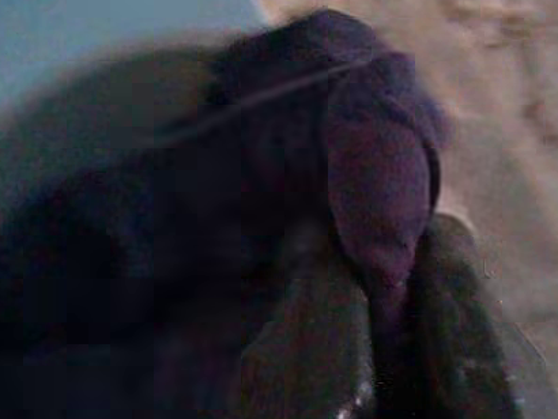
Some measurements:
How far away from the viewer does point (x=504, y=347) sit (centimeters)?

6.0 centimeters

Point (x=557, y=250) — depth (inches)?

30.3 inches

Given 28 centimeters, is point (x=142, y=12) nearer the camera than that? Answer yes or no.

No

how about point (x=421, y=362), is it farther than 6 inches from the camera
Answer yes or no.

No

